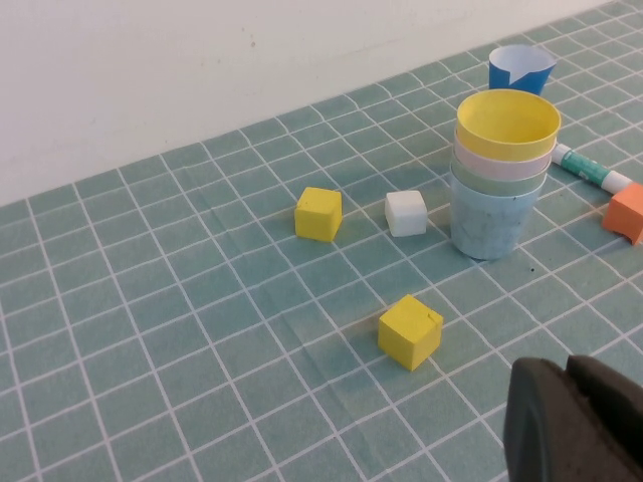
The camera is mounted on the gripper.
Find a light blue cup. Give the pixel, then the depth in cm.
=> (488, 220), 50.8 cm
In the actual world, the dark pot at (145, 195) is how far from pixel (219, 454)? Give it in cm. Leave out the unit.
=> not in frame
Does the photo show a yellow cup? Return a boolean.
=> true
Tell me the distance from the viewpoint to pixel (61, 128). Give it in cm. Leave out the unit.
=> 63.7
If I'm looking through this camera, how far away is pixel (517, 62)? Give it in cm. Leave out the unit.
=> 57.6
